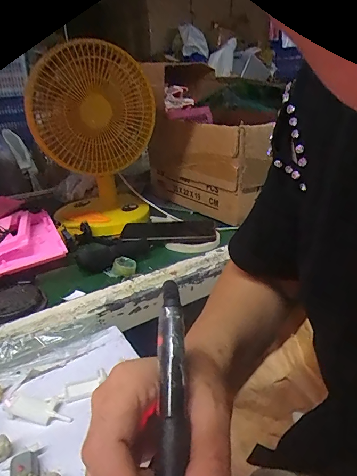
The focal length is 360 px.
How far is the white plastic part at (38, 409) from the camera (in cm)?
32.1
